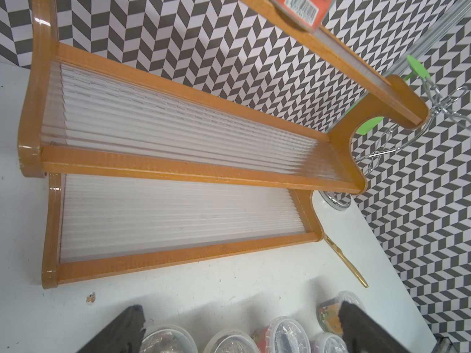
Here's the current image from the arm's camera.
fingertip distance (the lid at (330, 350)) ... 31.5 centimeters
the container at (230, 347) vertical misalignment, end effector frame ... 18.1 centimeters down
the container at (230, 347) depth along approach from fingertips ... 8.2 centimeters
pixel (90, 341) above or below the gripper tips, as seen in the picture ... below
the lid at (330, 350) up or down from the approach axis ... down
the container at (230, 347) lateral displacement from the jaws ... 0.2 centimeters to the left
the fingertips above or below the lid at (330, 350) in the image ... above
